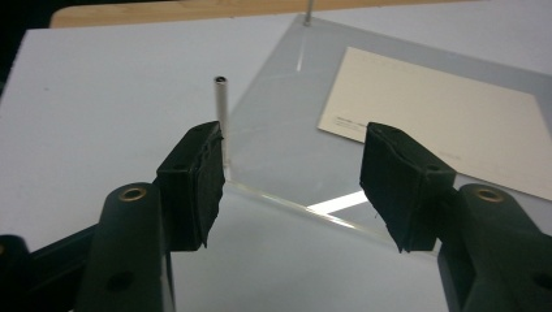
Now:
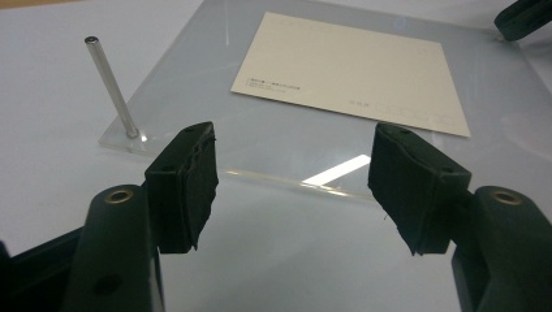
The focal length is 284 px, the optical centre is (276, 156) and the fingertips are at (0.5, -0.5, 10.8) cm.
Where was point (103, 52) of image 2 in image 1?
[227, 93]
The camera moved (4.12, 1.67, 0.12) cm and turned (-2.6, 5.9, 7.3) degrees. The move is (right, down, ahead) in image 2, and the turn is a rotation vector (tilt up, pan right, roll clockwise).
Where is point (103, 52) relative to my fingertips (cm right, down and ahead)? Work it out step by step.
In image 1: (227, 93)
Lens distortion: small
Without the rotation = (227, 93) rotated by (2.6, -5.9, -7.3) degrees = (187, 87)
Disparity in x = 187 − 103 = 84 px
Pixels from centre = 187 − 276 = -89 px
Depth = (focal length × move right − pixels from centre × move ahead) / disparity = (284 × 4.12 − (-89) × 0.12) / 84 = (1170.08 − (-10.68)) / 84 = 1180.76 / 84 = 14.1 cm
Right of the camera = (x − centre x) × depth / focal length = (103 − 276) × 14.1 / 284 = -8.6 cm
Down from the camera = (y − centre y) × depth / focal length = (52 − 156) × 14.1 / 284 = -5.2 cm
From the fingertips = (right, down, depth) − fingertips = (-8.6, -5.2, 14.1) − (0.5, -0.5, 10.8) = (-9.1, -4.7, 3.3) cm
Between the fingers? no
